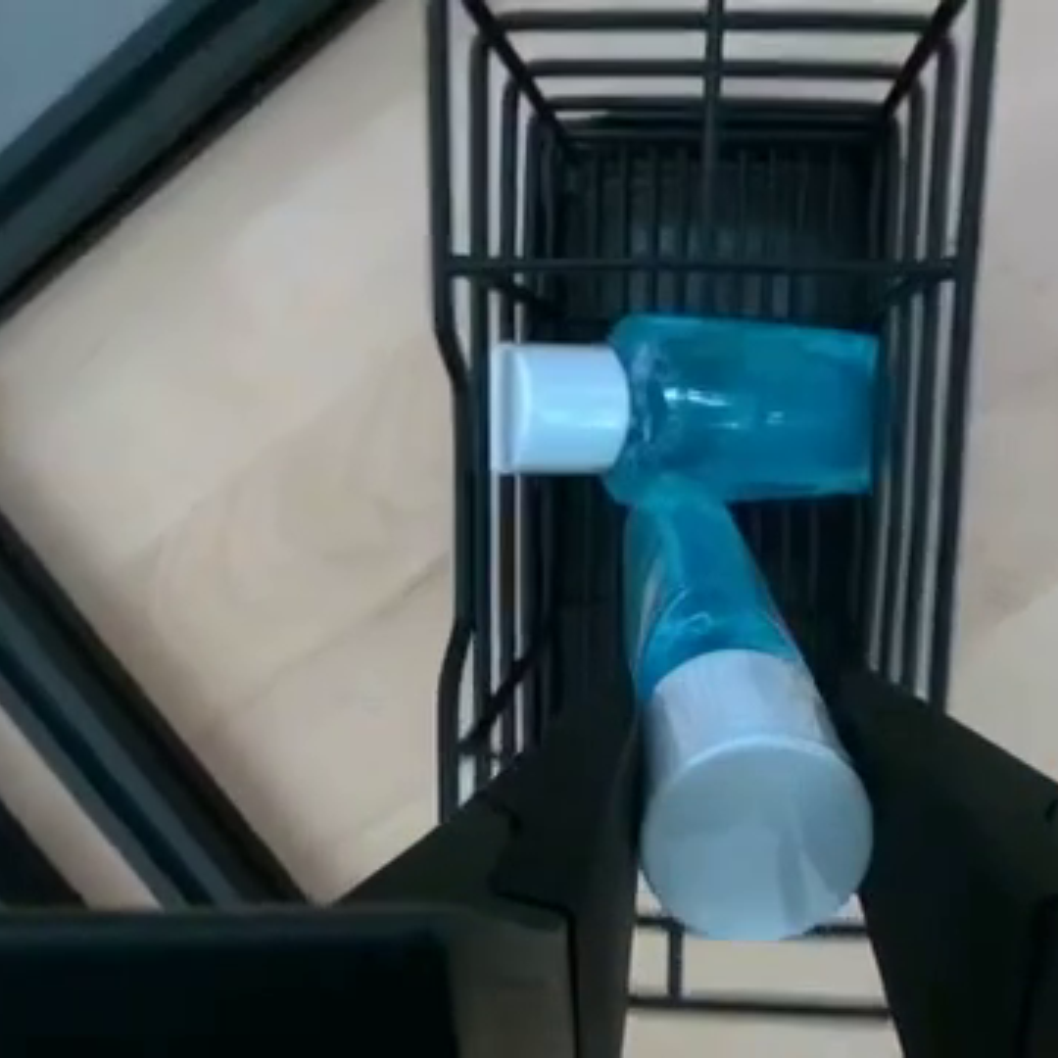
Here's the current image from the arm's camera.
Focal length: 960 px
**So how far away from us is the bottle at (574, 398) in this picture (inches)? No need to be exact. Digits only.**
6

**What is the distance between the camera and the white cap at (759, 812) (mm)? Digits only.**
82

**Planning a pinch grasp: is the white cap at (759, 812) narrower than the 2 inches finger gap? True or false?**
True

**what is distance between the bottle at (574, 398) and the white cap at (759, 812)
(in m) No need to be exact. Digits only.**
0.09

